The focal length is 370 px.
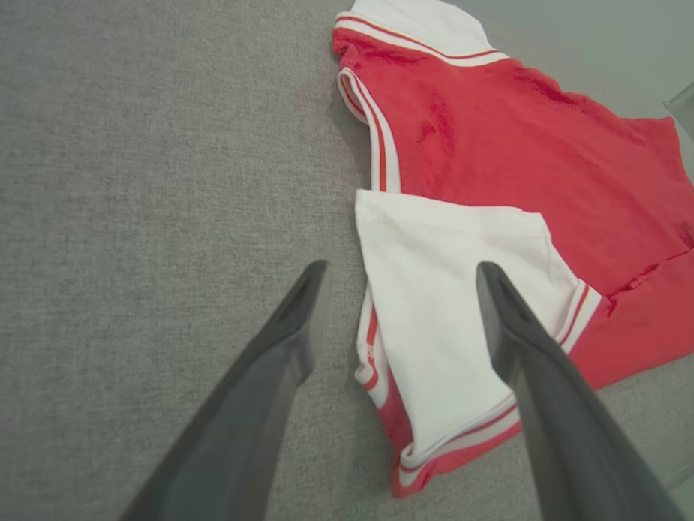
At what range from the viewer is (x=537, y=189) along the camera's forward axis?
0.795 ft

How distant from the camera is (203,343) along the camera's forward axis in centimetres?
14.4

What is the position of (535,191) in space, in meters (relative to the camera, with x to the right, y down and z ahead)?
(0.131, -0.048, 0.240)

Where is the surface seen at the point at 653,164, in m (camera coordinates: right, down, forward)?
(0.314, -0.099, 0.335)

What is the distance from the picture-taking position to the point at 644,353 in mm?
216

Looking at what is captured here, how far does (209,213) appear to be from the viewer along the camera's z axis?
162 millimetres

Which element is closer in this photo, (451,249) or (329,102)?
(451,249)

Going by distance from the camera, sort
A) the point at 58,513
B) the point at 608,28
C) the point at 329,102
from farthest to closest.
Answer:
the point at 608,28
the point at 329,102
the point at 58,513

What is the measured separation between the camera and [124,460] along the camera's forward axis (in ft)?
0.411

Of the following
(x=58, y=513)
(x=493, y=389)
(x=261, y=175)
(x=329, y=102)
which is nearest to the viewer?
(x=58, y=513)

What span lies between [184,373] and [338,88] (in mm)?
175

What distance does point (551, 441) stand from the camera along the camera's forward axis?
5.8 centimetres

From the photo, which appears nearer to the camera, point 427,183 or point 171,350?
point 171,350

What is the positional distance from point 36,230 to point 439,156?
19.1 centimetres

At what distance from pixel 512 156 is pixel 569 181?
5.6cm

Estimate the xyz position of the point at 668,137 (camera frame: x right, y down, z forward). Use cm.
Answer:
(35.6, -13.7, 35.6)

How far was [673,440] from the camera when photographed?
0.727 ft

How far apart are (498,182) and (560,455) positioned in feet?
0.666

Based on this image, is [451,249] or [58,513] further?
[451,249]

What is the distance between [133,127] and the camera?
168mm

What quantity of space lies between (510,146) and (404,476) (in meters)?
0.223

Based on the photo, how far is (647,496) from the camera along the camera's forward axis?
0.150ft

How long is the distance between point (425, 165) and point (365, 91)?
0.051 meters
